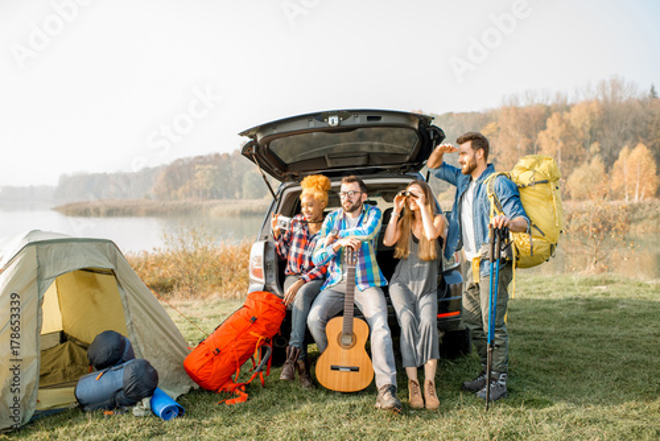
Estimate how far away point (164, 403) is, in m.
2.529
